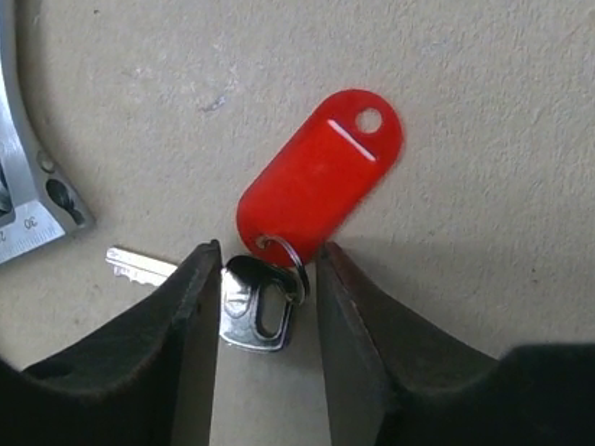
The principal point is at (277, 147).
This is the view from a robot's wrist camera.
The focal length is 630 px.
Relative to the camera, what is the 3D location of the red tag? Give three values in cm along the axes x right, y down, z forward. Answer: [1.4, 0.3, 14.8]
